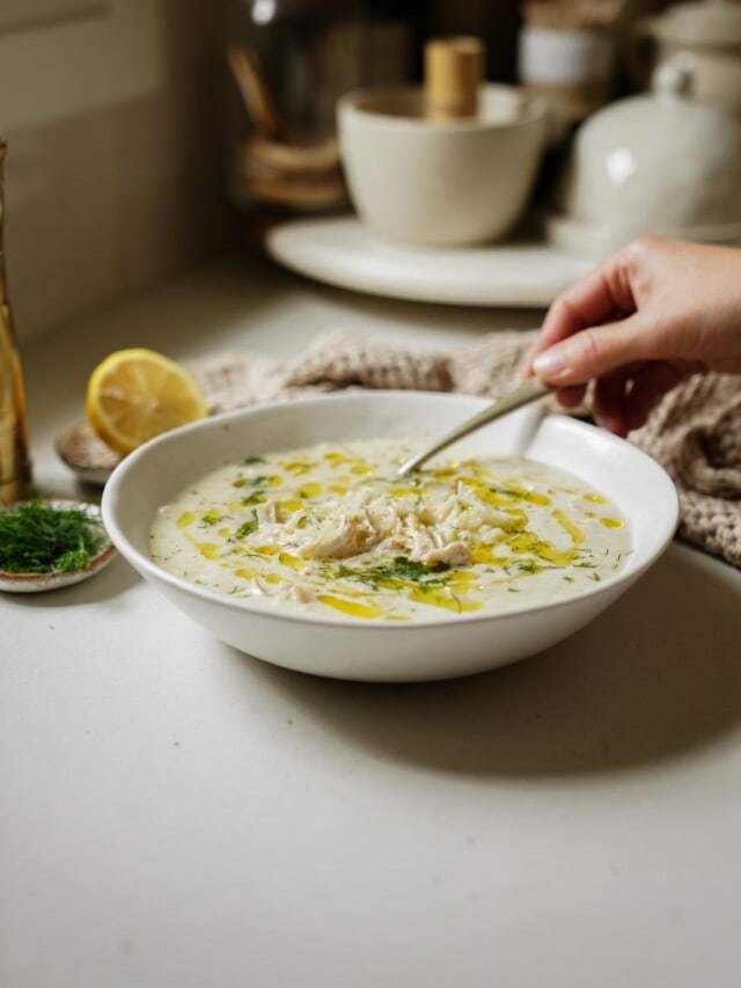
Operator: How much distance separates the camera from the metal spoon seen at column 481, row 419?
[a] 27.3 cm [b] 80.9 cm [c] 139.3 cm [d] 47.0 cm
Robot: [b] 80.9 cm
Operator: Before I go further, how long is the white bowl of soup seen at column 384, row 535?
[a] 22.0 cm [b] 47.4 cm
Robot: [a] 22.0 cm
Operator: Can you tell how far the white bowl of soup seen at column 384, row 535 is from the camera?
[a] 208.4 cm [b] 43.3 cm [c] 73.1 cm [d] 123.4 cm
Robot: [c] 73.1 cm
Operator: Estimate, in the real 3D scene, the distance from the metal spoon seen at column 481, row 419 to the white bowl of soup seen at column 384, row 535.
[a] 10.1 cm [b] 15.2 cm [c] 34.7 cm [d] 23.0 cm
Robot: [a] 10.1 cm
